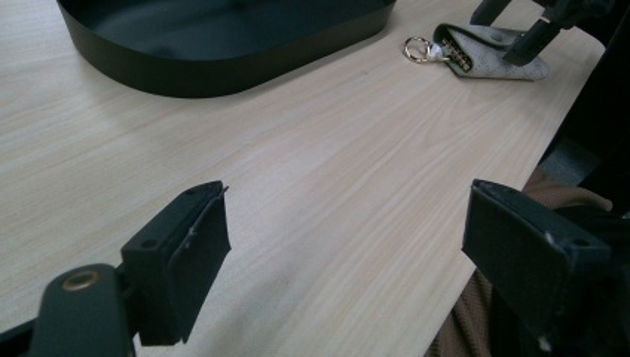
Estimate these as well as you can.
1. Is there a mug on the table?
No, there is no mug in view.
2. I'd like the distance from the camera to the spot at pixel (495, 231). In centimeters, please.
8.3
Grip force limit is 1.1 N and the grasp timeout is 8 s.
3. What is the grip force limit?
The grip force limit is 1.1 N.
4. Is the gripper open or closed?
It is open.
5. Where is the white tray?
The tray is black, at top left.
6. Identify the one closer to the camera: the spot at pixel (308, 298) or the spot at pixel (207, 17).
spot at pixel (308, 298)
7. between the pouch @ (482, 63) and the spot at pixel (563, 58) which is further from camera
spot at pixel (563, 58)
